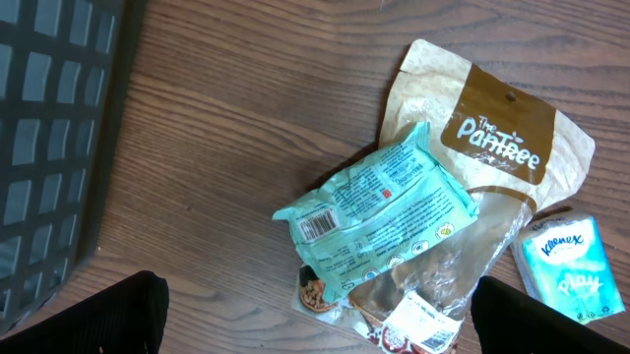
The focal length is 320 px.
Prompt: Identify whether the dark lattice basket @ (69, 38) is left or right of the gripper in the image.
A) right
B) left
Response: B

Prompt: The brown PanTree pouch @ (515, 150) within 33 cm of the fingers' ends?
A) Yes
B) No
Response: A

Prompt: Do you know how far the fingertips are from the teal packet @ (392, 205)?
A) 13.0 cm
B) 4.5 cm
C) 9.1 cm
D) 6.4 cm
Response: A

Prompt: How far is it from the fingertips to the small Kleenex pack @ (563, 265)?
A) 12.1 cm
B) 21.7 cm
Response: B

Prompt: Please estimate how far the dark lattice basket @ (69, 38) lies ahead of the gripper tips along its pointing axis.
A) 12.9 cm
B) 20.3 cm
C) 8.3 cm
Response: A

